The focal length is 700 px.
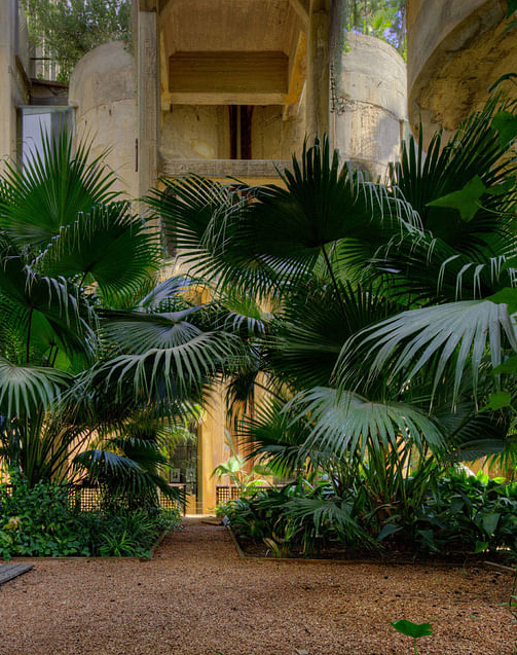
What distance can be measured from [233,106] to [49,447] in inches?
449

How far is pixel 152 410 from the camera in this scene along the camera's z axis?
5179 millimetres

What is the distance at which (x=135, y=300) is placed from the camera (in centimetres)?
590

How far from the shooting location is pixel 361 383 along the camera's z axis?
3.61 meters

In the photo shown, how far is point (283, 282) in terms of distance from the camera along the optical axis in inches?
183

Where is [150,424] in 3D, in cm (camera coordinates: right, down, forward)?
(-90, 81, 588)

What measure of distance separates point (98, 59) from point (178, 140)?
2.18 meters

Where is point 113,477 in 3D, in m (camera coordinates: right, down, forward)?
(-1.10, 1.14, 5.38)

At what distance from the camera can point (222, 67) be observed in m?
13.0

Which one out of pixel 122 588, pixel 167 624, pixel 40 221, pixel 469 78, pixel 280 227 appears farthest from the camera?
pixel 469 78

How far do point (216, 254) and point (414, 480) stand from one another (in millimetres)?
1957

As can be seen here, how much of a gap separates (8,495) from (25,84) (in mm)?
14813

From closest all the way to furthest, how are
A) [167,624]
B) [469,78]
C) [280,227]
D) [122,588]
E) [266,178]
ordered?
[167,624] → [122,588] → [280,227] → [469,78] → [266,178]

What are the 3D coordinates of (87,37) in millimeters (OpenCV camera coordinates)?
(-3888, -6614, 15945)

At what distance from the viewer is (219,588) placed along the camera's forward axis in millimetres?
3464

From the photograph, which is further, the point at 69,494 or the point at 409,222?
the point at 69,494

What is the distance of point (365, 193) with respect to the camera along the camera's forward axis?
3.89m

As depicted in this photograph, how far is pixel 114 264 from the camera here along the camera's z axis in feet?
16.8

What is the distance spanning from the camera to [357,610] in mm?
2882

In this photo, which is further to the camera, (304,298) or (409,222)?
(304,298)

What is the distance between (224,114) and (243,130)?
19.9 inches

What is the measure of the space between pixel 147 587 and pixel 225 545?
6.18 ft
